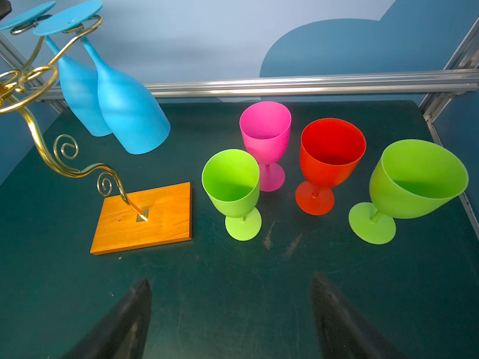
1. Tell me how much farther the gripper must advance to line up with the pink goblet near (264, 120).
31.6 cm
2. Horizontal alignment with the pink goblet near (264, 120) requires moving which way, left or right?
Right
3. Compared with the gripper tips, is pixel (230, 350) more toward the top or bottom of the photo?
Bottom
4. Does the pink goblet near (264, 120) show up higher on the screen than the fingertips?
Yes
